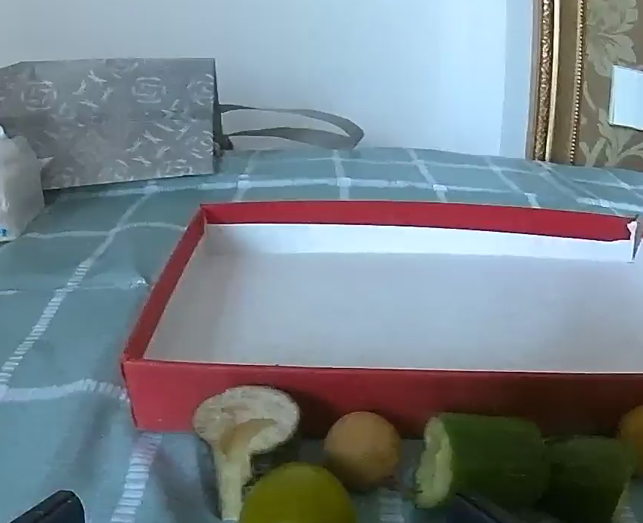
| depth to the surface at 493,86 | 82.1 cm |
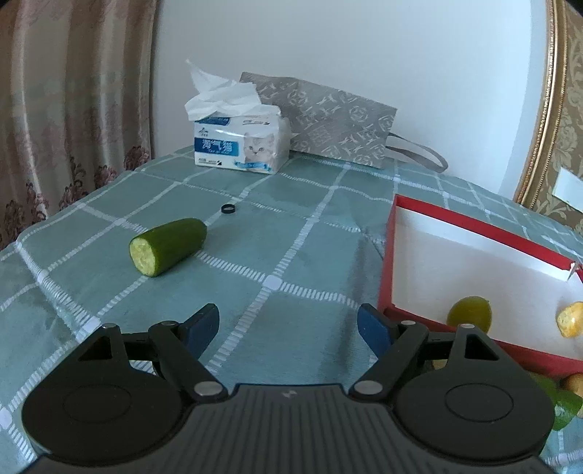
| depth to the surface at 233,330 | 16.8 cm |
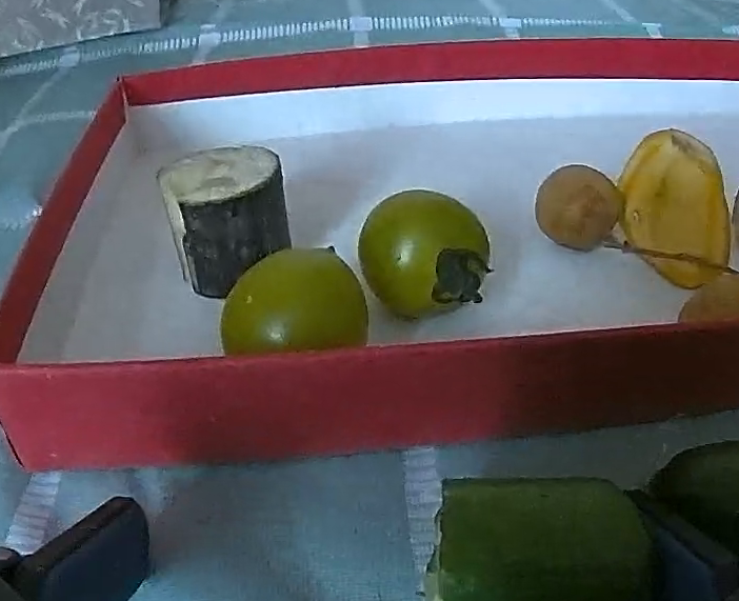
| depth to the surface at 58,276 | 21.7 cm |
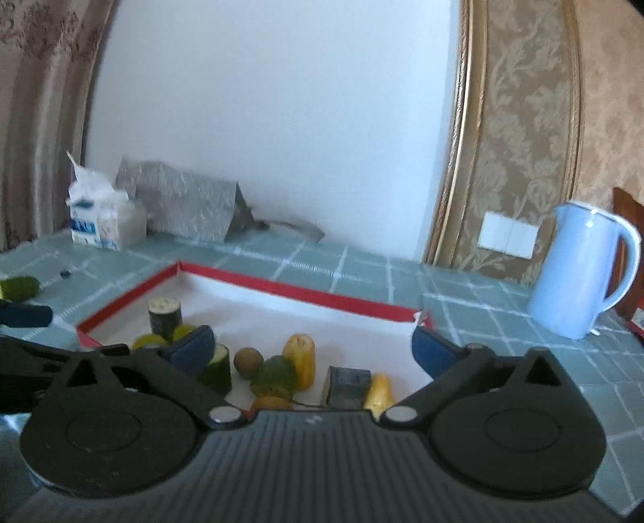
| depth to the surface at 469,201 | 65.2 cm |
